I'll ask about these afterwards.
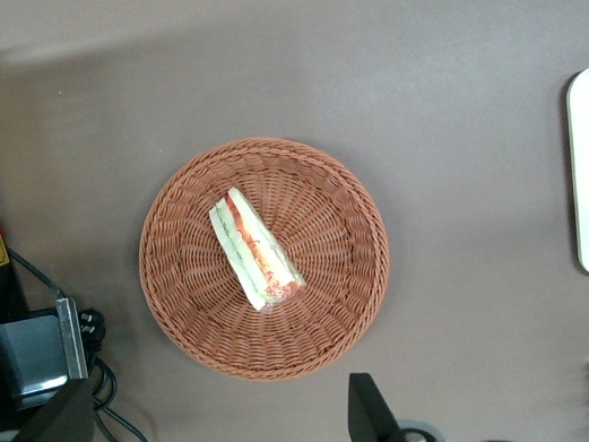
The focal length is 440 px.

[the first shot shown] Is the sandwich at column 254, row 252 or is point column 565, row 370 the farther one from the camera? point column 565, row 370
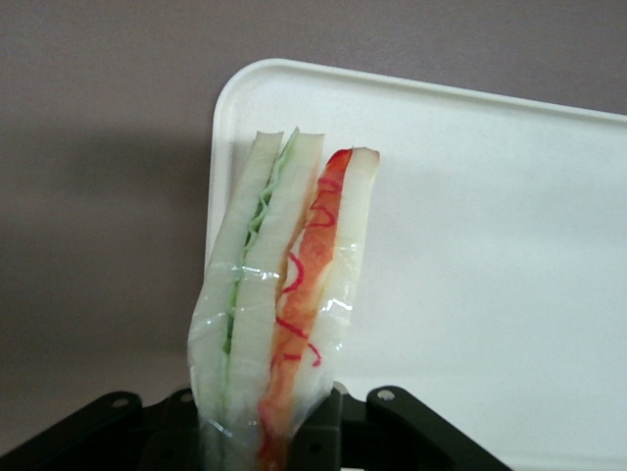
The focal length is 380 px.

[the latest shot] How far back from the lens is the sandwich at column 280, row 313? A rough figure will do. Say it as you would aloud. eleven centimetres
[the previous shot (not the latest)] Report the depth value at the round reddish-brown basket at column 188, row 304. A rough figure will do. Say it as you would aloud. fifty-six centimetres
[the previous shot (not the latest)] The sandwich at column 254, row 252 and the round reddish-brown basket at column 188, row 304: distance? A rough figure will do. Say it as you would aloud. fifteen centimetres
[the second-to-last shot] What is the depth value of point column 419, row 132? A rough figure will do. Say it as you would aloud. fifty-five centimetres
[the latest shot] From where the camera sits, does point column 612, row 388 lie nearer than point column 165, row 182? no
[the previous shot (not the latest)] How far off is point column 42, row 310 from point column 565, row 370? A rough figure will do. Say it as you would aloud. seventy centimetres
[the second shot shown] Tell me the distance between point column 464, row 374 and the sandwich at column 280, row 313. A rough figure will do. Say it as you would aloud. twenty-one centimetres
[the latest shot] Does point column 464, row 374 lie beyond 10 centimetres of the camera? yes
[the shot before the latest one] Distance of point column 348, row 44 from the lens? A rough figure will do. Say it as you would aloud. fifty-three centimetres
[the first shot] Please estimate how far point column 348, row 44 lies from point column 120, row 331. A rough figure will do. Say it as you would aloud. forty-seven centimetres
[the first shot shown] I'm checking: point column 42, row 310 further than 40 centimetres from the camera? yes
